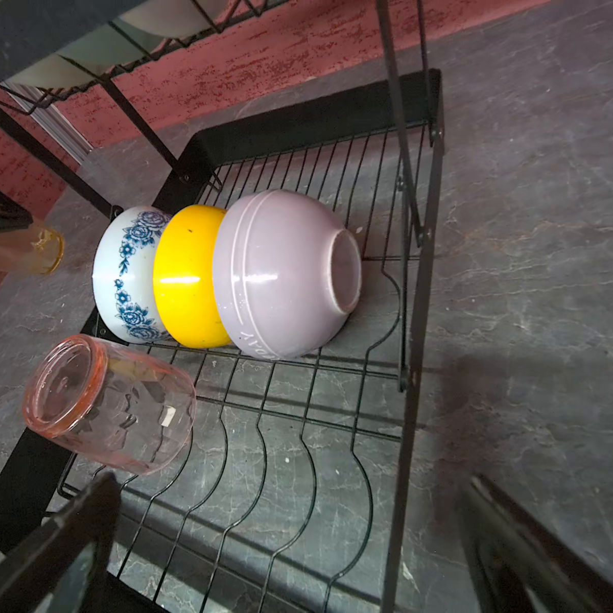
Which side should I shove the yellow bowl seen at 185,252 from, right or left, so it slides out of the frame across the more distant side edge? Left.
Is the claim 'the yellow bowl seen at 185,252 is not on the left side of the photo' correct? No.
